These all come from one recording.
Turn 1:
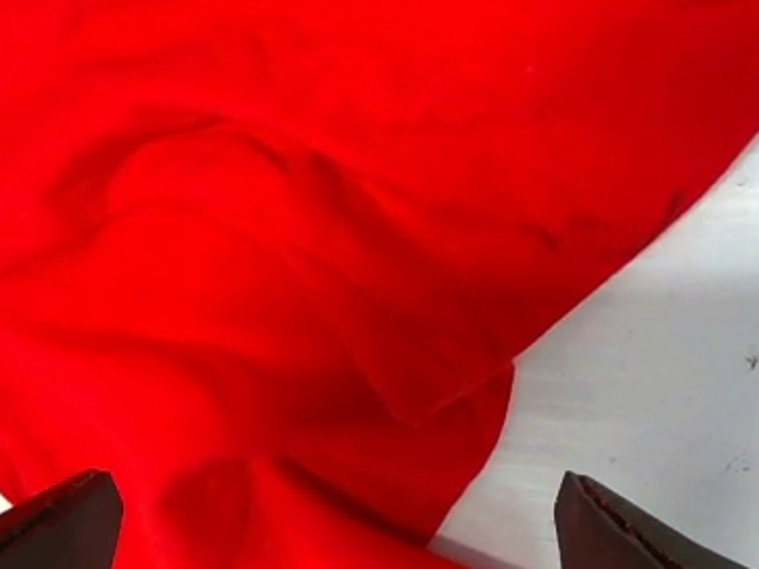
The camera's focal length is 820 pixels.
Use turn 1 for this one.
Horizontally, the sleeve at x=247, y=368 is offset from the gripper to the left.
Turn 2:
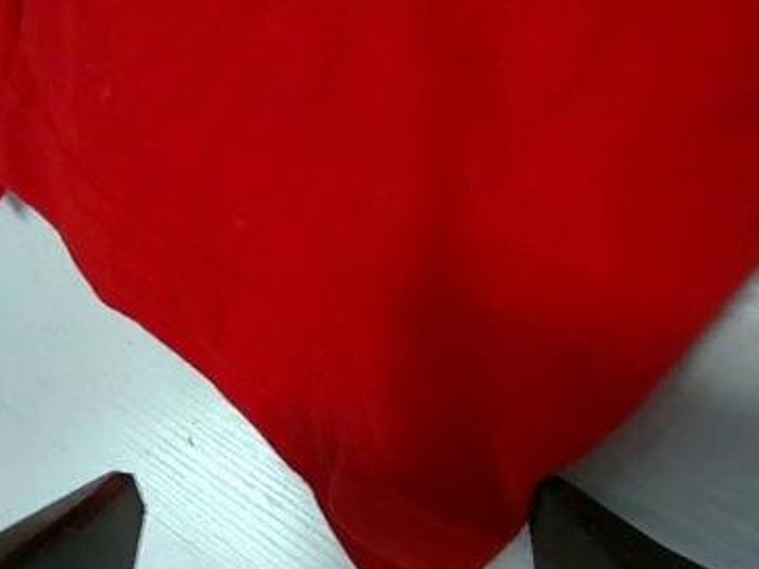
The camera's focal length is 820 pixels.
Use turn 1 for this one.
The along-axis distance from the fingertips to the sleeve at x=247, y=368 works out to 60 mm.
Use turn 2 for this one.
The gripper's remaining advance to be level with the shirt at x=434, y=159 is 30 mm.
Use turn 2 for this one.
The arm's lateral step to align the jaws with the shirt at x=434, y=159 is 16 mm right.
